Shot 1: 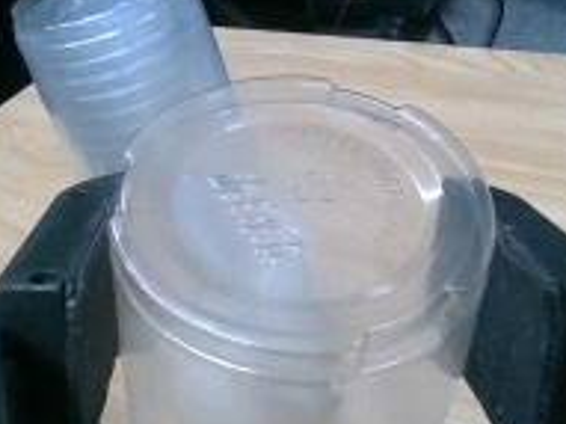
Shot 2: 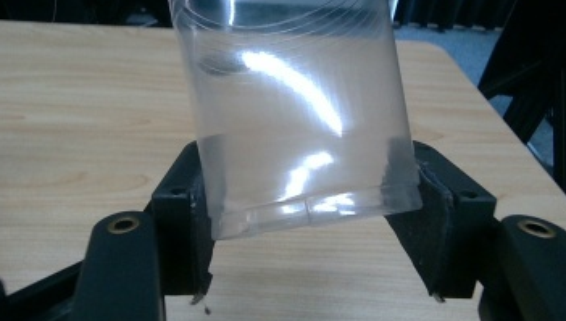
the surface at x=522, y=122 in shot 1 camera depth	38 centimetres
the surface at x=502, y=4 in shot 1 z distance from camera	177 centimetres
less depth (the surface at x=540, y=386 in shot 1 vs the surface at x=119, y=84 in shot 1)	the surface at x=540, y=386 in shot 1
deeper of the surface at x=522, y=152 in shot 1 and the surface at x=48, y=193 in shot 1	the surface at x=48, y=193 in shot 1
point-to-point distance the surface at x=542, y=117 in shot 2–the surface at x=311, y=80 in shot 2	141 centimetres
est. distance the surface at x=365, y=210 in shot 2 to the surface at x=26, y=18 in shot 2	171 centimetres
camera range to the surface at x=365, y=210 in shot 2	8 centimetres
